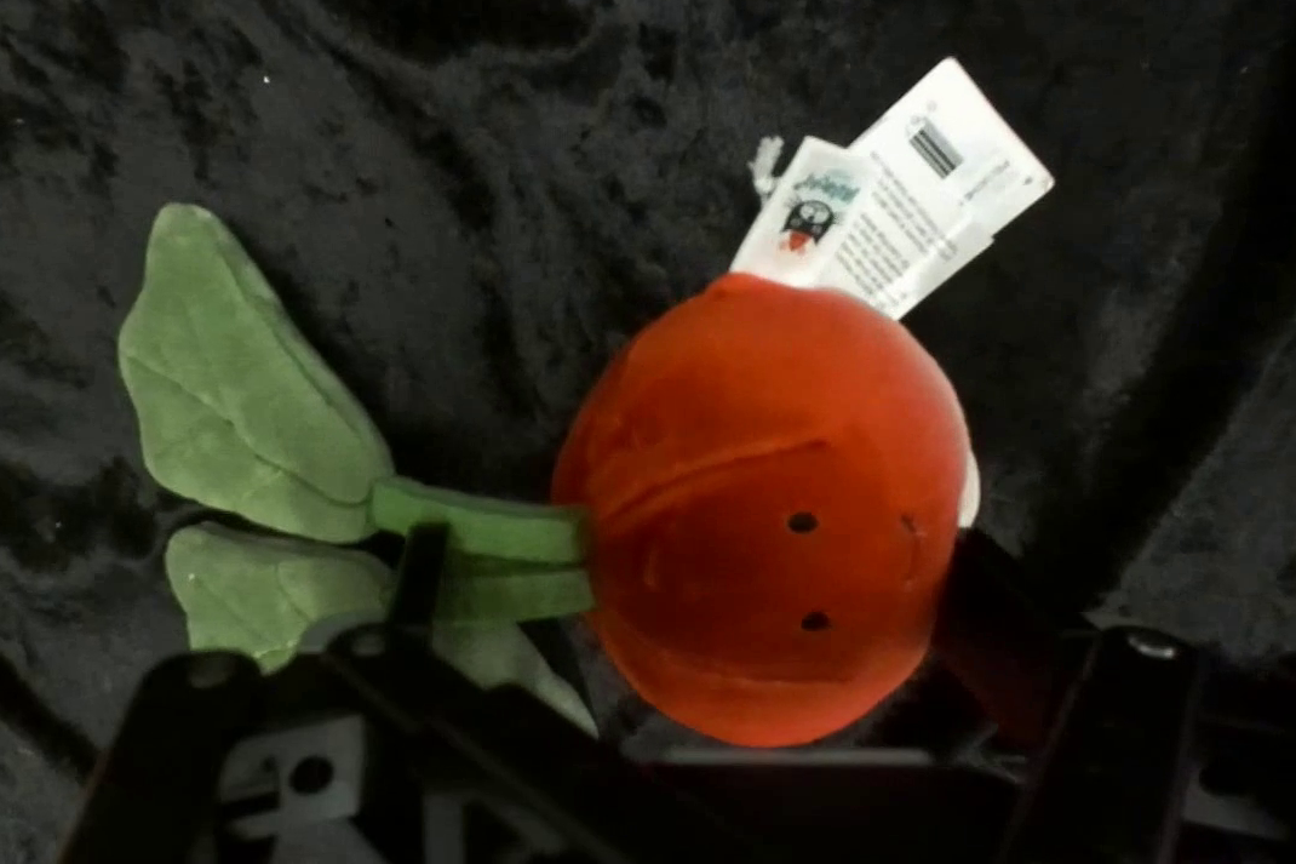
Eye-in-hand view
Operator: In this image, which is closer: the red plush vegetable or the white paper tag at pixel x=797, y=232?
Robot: red plush vegetable
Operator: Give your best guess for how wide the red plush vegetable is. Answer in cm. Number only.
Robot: 6.7
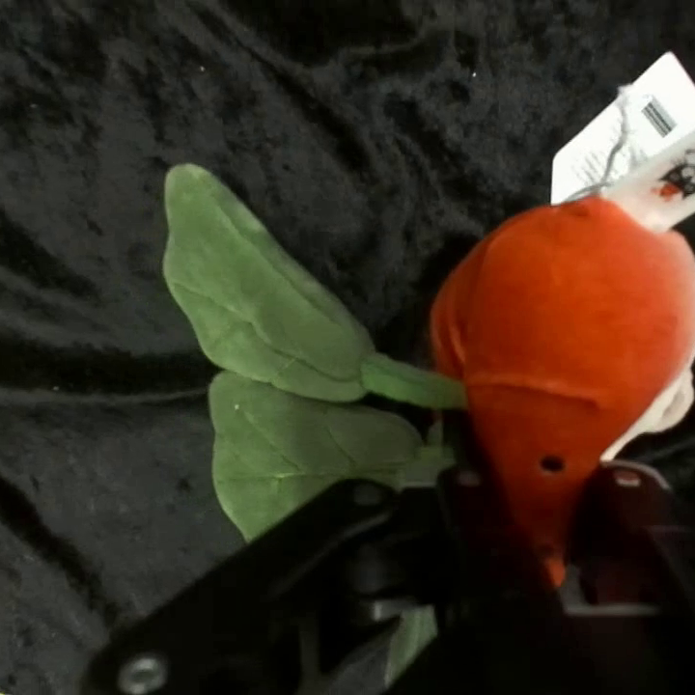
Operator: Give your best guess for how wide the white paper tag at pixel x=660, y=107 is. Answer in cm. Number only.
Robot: 1.8
